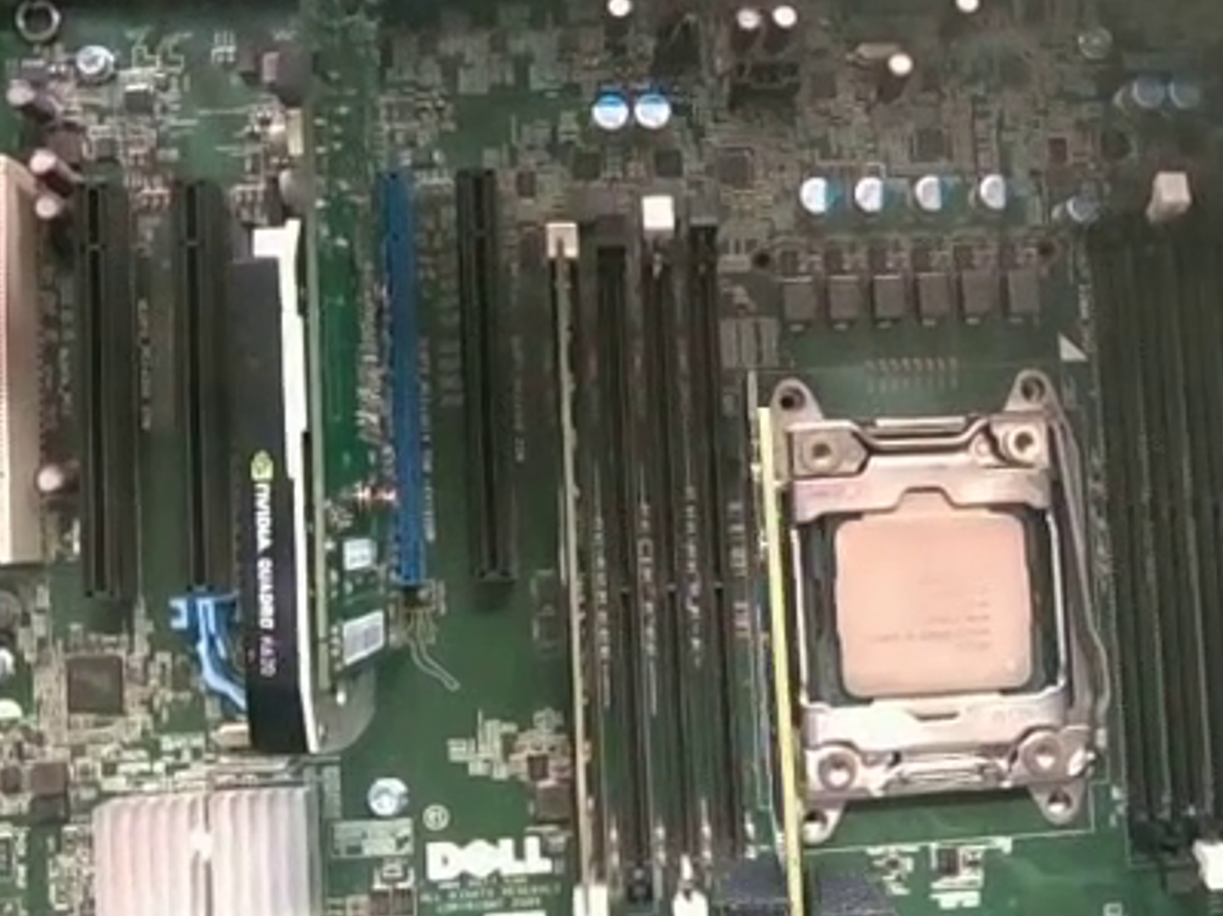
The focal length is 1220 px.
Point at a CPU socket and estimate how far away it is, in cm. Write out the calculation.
Location: (951, 660)
Edge pixels: (927, 419), (957, 791)
Size in the image = √((957 - 927)² + (791 - 419)²) = 373 px
Physical size ≈ 8.3 cm
Depth = focal length × physical size / size in the image = 1220 × 8.3 / 373 = 27.1 cm
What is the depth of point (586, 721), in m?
0.265
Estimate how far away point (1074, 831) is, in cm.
27.4
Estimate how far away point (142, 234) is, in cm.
26.8
